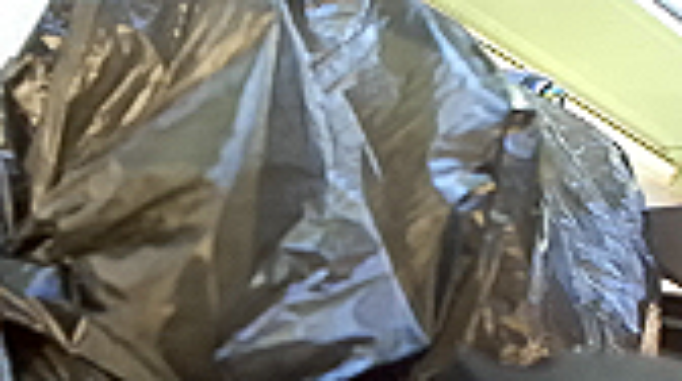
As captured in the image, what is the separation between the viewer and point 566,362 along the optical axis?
0.057 metres

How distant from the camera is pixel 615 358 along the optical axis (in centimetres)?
5.6

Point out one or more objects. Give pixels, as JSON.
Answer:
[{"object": "black trash bag", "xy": [294, 204]}]

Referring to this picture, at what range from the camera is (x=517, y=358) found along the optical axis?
0.118 metres
